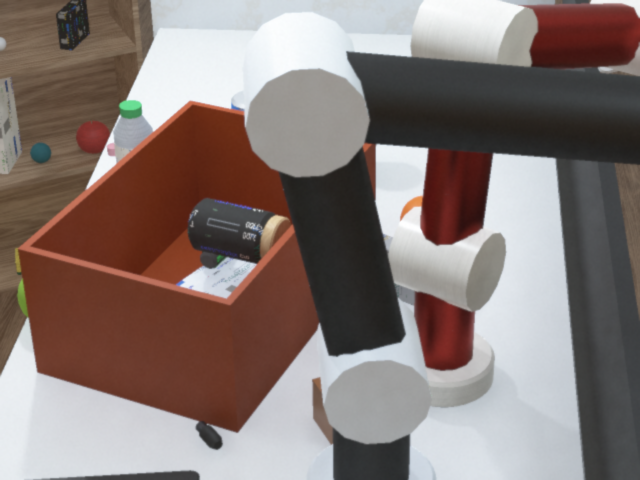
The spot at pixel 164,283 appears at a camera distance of 4.8 ft.
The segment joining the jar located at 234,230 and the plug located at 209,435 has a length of 0.8 ft.
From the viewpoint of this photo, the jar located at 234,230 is 5.3 ft away.
